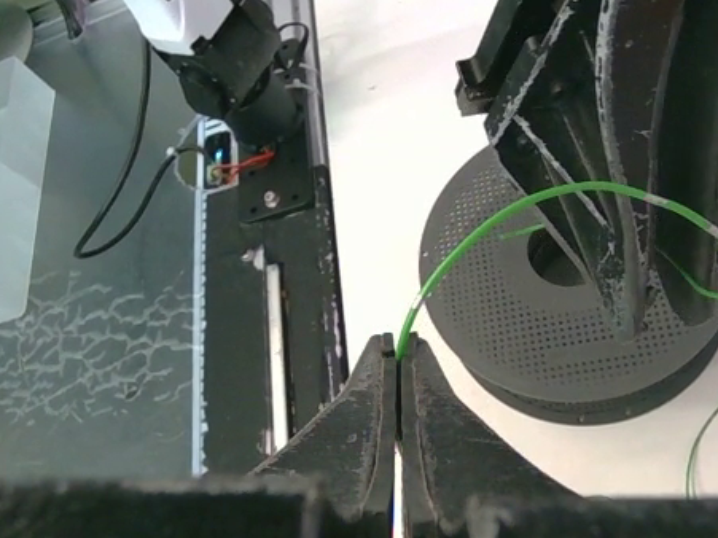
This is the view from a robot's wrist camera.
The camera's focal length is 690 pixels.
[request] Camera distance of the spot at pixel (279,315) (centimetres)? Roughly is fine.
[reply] 56 cm
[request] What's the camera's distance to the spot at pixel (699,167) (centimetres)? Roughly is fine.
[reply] 19 cm
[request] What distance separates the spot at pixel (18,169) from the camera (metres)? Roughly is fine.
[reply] 0.71 m
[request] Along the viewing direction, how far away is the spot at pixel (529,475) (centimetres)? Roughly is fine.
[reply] 8 cm
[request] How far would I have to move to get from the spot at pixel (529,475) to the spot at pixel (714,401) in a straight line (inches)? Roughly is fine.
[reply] 16 in
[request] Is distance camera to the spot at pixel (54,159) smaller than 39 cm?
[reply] no
